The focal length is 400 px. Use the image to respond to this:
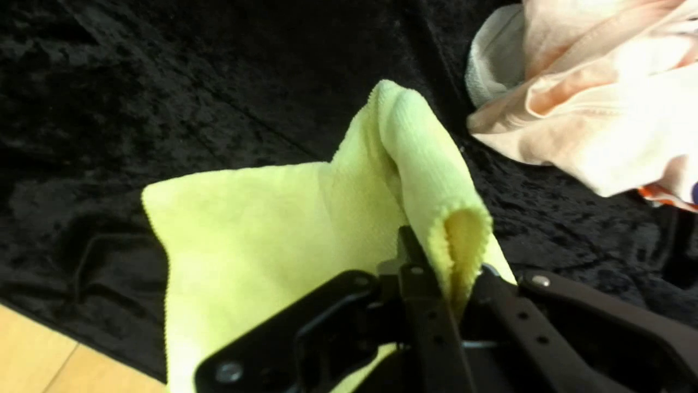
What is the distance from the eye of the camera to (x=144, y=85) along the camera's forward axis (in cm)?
25.0

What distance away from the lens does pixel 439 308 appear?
0.100 meters

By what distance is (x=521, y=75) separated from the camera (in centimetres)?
29.0

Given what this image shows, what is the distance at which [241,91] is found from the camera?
264mm

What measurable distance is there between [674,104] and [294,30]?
0.231m

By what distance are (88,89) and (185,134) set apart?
6.0 centimetres

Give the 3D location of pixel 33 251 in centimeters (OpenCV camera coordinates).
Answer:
(-19.8, 3.3, 24.9)

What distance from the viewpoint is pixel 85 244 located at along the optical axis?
0.836 ft

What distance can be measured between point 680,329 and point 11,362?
1.154ft

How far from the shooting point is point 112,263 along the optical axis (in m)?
0.259

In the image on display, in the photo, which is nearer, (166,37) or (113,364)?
(166,37)

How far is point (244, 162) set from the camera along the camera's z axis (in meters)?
0.271

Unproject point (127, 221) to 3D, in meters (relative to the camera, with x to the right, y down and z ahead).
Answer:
(-0.145, 0.015, 0.259)

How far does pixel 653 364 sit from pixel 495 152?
0.749 ft

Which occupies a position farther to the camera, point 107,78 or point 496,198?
point 496,198

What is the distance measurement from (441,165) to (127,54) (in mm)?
214

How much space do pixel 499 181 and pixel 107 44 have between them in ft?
0.931

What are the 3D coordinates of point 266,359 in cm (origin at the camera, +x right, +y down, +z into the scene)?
(-1.9, 3.6, 8.9)

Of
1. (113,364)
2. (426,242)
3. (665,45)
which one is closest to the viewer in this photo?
(426,242)

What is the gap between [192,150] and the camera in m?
0.262

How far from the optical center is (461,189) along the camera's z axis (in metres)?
0.130

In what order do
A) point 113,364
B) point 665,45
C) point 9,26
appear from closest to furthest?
point 665,45
point 9,26
point 113,364
